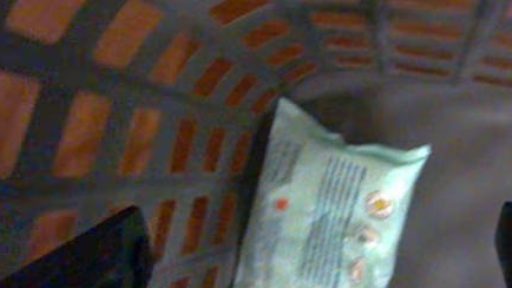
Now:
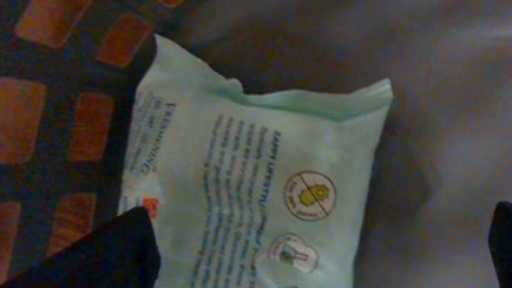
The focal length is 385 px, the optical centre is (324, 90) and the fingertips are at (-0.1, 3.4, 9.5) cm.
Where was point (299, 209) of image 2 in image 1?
[371, 212]
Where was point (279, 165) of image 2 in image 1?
[363, 186]
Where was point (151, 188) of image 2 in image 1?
[284, 193]
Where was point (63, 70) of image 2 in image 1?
[236, 120]
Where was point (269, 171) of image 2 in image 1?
[358, 189]
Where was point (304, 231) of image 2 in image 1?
[373, 225]
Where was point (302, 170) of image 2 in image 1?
[376, 190]
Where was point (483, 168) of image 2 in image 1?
[477, 198]
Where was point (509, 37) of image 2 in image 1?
[499, 120]
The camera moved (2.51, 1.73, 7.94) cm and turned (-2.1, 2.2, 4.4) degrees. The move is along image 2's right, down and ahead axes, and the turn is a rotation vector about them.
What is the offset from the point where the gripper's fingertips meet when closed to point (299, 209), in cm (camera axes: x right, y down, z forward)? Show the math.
Same point in image 1: (371, 212)
Lens distortion: small
Without the rotation = (371, 212) rotated by (2.1, -2.2, -4.4) degrees = (364, 193)
Disparity in x = 364 − 299 = 65 px
Pixels from centre = 364 − 324 = 40 px
Depth = (focal length × move right − pixels from centre × move ahead) / disparity = (385 × 2.51 − 40 × 7.94) / 65 = (966.35 − 317.6) / 65 = 648.75 / 65 = 10.0 cm
Right of the camera = (x − centre x) × depth / focal length = (299 − 324) × 10.0 / 385 = -0.6 cm
Down from the camera = (y − centre y) × depth / focal length = (209 − 90) × 10.0 / 385 = 3.1 cm
From the fingertips = (right, down, depth) − fingertips = (-0.6, 3.1, 10.0) − (-0.1, 3.4, 9.5) = (-0.5, -0.3, 0.5) cm
Would closing now pinch that exact spot? maybe
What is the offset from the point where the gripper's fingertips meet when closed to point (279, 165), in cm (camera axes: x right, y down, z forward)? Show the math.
Same point in image 1: (363, 186)
Lens distortion: small
Without the rotation = (363, 186) rotated by (2.1, -2.2, -4.4) degrees = (354, 168)
Disparity in x = 354 − 279 = 75 px
Pixels from centre = 354 − 324 = 30 px
Depth = (focal length × move right − pixels from centre × move ahead) / disparity = (385 × 2.51 − 30 × 7.94) / 75 = (966.35 − 238.2) / 75 = 728.15 / 75 = 9.7 cm
Right of the camera = (x − centre x) × depth / focal length = (279 − 324) × 9.7 / 385 = -1.1 cm
Down from the camera = (y − centre y) × depth / focal length = (165 − 90) × 9.7 / 385 = 1.9 cm
From the fingertips = (right, down, depth) − fingertips = (-1.1, 1.9, 9.7) − (-0.1, 3.4, 9.5) = (-1.0, -1.5, 0.2) cm
Would closing now pinch that exact spot? maybe
